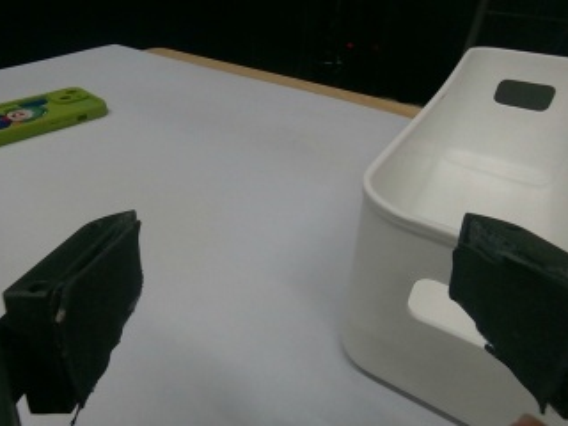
Input: Which is nearer in depth, the surface at (x=270, y=107) or the phone located at (x=15, y=118)?
Output: the phone located at (x=15, y=118)
Input: What distance is there between the surface at (x=300, y=130) and the surface at (x=71, y=213)? Measure in millimeters.
Output: 232 mm
Input: depth from camera for the surface at (x=71, y=213)
Measure in millimeters.
Output: 264 mm
Input: How far is the phone located at (x=15, y=118) away from the surface at (x=348, y=387)? Measure in millimeters.
Output: 388 mm
